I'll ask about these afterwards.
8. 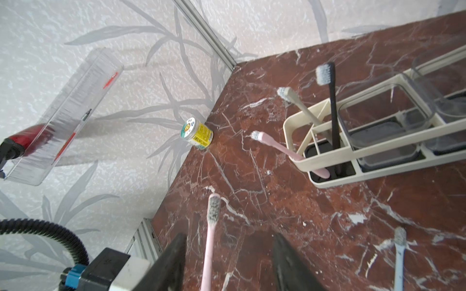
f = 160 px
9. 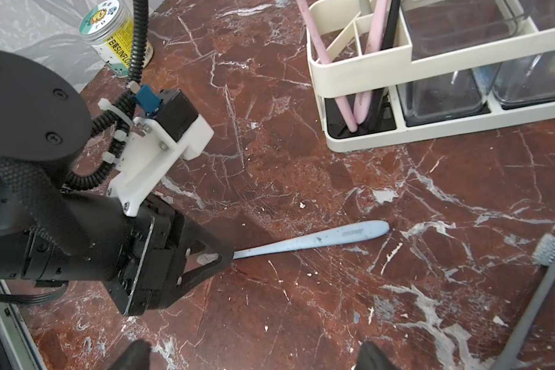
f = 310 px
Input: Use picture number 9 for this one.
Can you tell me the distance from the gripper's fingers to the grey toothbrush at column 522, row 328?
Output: 225mm
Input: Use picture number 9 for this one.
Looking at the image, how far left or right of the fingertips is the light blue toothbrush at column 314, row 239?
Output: 60mm right
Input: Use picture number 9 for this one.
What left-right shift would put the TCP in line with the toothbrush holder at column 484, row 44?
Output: 164mm right
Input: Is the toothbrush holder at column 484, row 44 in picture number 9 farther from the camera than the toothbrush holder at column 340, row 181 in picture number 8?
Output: No
